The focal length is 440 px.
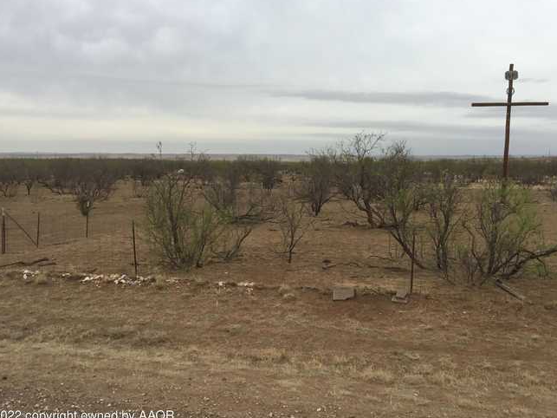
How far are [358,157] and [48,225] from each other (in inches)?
487

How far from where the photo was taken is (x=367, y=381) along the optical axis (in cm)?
449

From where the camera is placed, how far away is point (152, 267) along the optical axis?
9854mm

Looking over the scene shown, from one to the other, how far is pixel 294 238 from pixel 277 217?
12.4 feet

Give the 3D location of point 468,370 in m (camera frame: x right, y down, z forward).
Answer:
(2.05, 1.74, 4.76)

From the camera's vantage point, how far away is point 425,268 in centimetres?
894

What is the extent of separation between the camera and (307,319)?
6487mm

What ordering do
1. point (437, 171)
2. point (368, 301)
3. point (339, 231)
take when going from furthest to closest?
point (437, 171), point (339, 231), point (368, 301)

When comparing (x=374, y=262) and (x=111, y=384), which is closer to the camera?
(x=111, y=384)

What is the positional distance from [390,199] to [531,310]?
11.6ft

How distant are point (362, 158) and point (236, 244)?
25.4 ft

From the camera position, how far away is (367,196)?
16.1 meters

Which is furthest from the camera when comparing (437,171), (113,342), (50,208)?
(437,171)

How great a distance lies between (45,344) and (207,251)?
17.2 feet

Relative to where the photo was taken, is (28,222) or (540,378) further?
(28,222)

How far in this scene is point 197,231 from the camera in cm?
983

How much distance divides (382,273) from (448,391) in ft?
16.7

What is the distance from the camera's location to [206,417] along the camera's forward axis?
367 centimetres

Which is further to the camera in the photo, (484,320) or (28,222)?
(28,222)

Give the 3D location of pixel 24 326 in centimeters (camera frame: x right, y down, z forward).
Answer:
(-350, 162, 619)

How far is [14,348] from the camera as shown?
17.5 ft

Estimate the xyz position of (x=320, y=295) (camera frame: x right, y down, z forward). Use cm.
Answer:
(71, 147, 755)

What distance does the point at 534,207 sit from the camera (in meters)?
8.65
